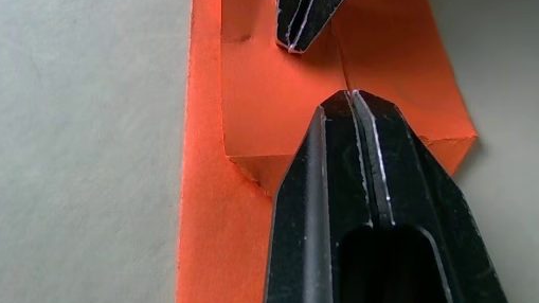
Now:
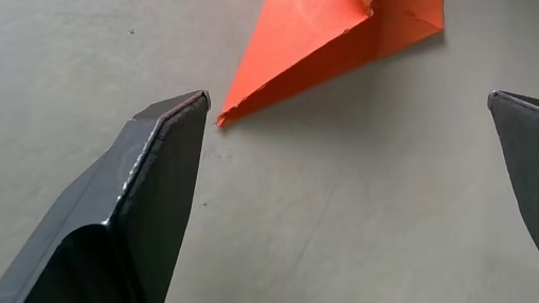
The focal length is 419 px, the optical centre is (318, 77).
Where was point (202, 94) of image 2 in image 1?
on the gripper
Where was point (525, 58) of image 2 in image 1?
out of view
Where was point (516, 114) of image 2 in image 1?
on the gripper
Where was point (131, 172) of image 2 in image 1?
on the gripper
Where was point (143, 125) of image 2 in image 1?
on the gripper
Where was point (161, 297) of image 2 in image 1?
on the gripper
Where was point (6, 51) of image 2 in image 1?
out of view
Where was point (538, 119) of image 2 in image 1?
on the gripper
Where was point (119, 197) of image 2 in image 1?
on the gripper
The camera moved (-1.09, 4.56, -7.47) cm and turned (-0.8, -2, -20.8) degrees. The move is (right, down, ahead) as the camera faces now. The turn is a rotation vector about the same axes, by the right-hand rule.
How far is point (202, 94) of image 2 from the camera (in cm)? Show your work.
Same point in image 1: it moves with the camera, so can't triangulate
Estimated depth ≈ 9.8 cm
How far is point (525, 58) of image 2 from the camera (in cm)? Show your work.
Same point in image 1: out of view, so can't triangulate
Estimated depth ≈ 19.2 cm
